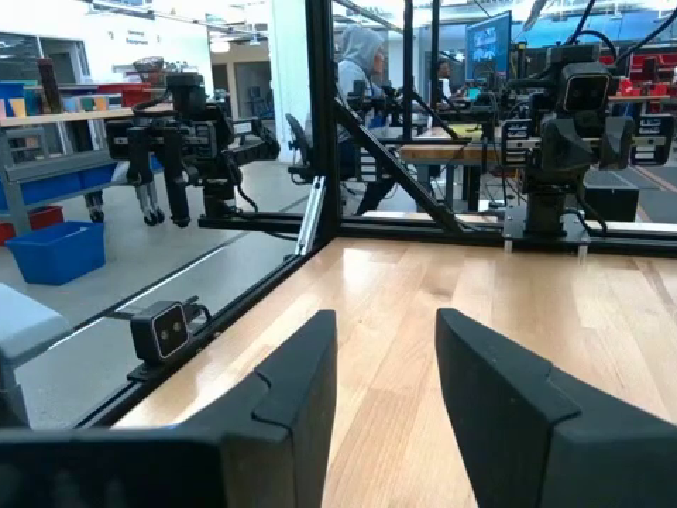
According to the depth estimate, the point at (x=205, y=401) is 0.4 m from the camera.
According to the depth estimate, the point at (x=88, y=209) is 3.8 m from the camera.
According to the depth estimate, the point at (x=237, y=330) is 0.5 m from the camera.
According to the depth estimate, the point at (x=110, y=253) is 3.5 m from the camera.
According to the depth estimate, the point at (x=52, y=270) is 2.9 m from the camera.
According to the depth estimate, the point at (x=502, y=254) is 0.7 m from the camera.
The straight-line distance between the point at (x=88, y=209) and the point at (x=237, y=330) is 3.8 m.
